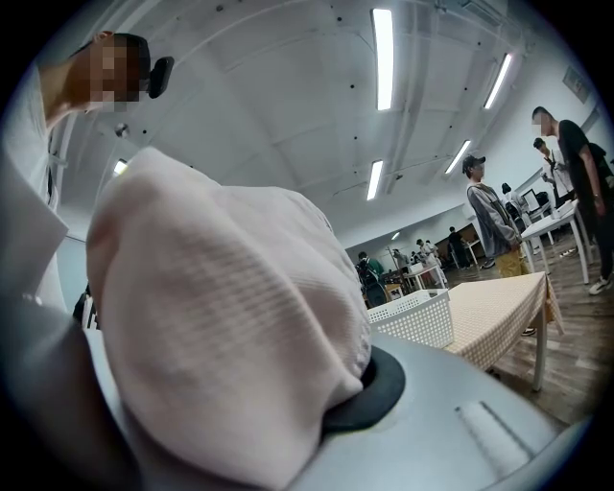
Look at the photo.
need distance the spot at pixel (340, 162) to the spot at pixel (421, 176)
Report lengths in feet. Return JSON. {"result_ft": 10.0}
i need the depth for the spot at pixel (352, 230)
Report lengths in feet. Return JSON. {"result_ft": 14.1}
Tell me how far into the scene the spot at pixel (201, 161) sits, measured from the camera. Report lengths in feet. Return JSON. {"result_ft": 6.6}
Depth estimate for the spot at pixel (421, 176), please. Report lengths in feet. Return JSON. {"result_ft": 12.1}
